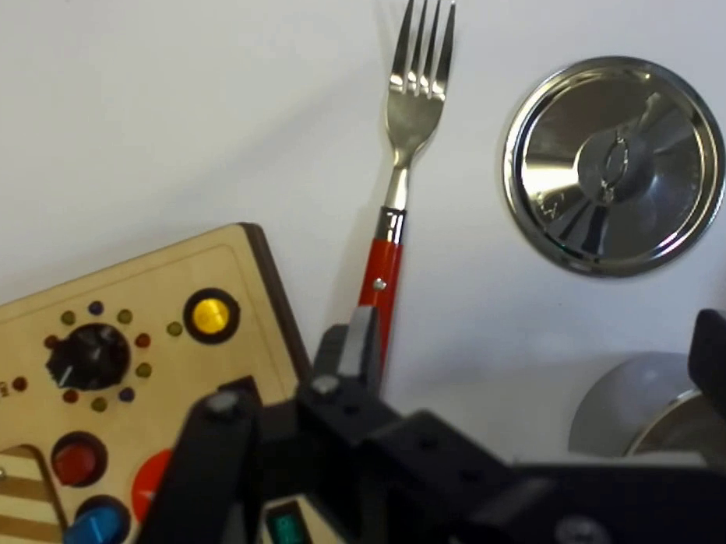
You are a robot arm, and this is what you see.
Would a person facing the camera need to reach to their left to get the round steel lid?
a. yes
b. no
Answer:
a
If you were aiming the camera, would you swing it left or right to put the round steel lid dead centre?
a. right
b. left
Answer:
a
